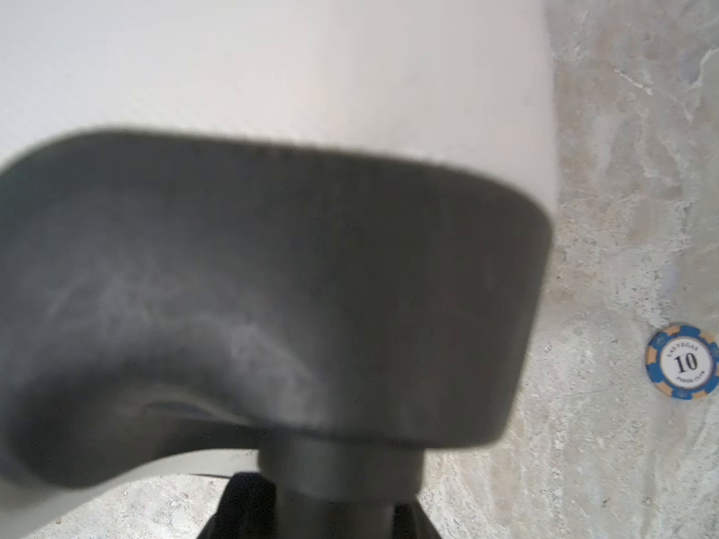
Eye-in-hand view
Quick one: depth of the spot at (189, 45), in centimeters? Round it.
4 cm
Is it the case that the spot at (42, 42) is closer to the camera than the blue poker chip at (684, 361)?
yes
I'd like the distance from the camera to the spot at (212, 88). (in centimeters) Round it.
4 cm
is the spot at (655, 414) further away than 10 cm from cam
yes
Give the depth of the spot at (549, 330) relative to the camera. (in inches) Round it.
10 in
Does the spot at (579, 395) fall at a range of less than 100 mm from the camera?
no
